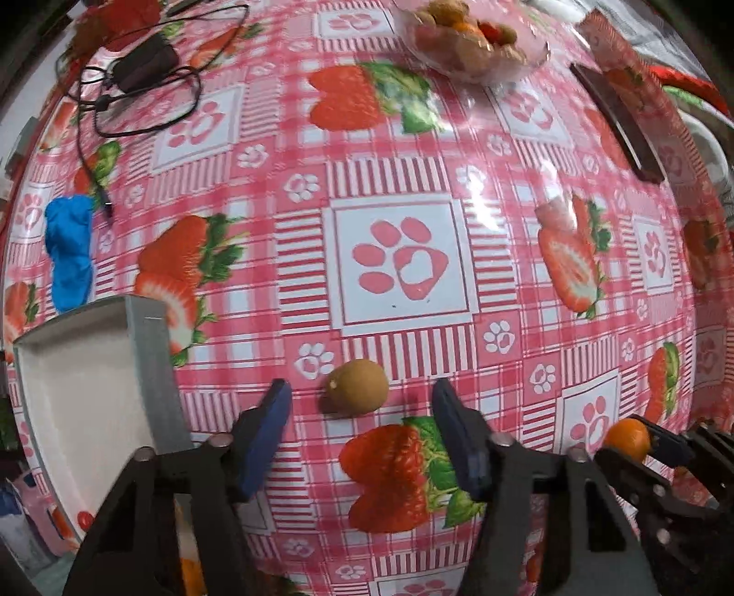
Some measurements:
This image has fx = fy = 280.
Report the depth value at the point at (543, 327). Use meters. Approximately 0.138m
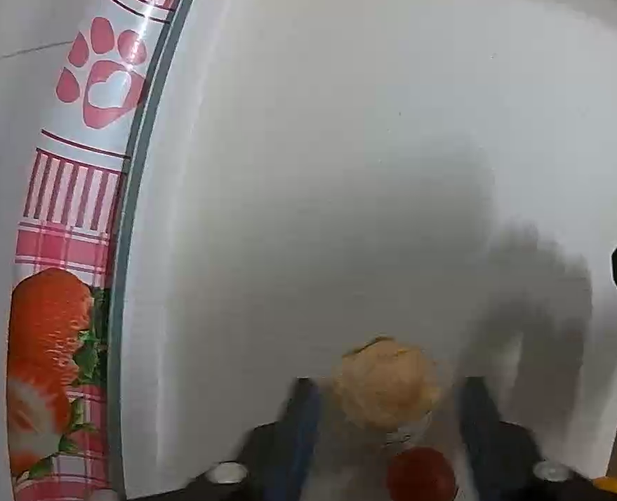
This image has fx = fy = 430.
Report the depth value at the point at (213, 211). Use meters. Approximately 0.155m
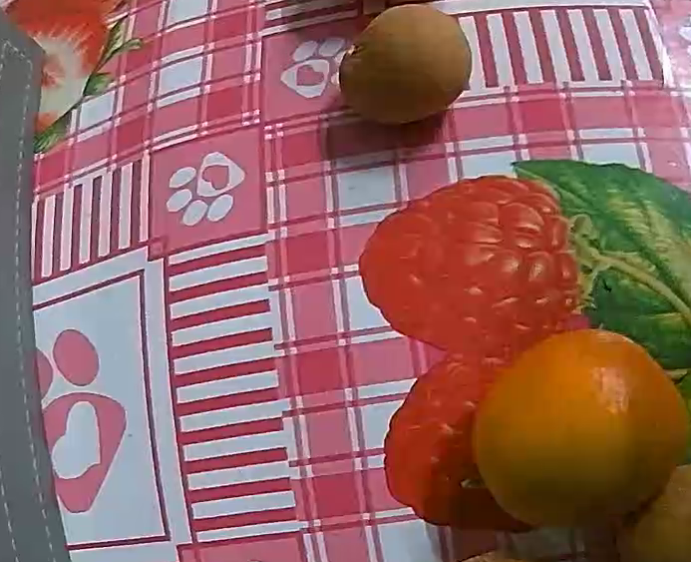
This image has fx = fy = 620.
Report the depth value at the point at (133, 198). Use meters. Approximately 0.148m
